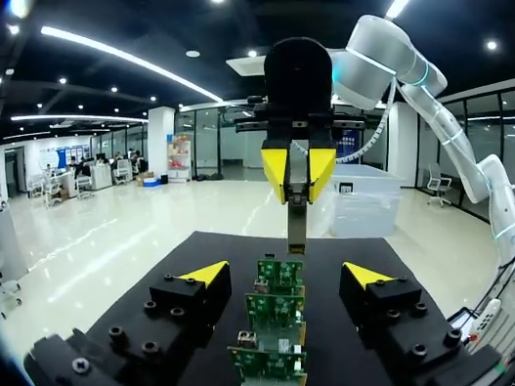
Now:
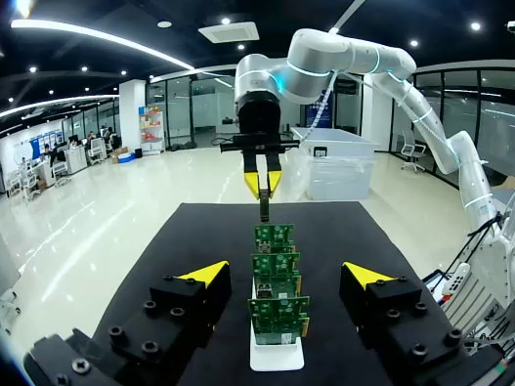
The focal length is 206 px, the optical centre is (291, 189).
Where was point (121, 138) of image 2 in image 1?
[148, 162]
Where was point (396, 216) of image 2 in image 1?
[422, 253]
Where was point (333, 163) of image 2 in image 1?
[359, 199]
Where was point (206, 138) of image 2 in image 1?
[233, 171]
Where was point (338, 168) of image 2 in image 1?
[364, 204]
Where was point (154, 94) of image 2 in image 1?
[183, 123]
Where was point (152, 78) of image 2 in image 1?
[182, 107]
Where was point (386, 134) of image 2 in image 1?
[412, 169]
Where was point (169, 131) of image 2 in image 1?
[196, 161]
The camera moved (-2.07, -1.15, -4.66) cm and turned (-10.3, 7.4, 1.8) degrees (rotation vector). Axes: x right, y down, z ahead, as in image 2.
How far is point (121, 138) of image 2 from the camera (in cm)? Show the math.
Match in image 1: (148, 162)
Lens distortion: too large to triangulate
Depth ≈ 438.5 cm
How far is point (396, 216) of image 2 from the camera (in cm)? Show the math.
Match in image 1: (422, 253)
Lens distortion: too large to triangulate
Depth ≈ 236.9 cm
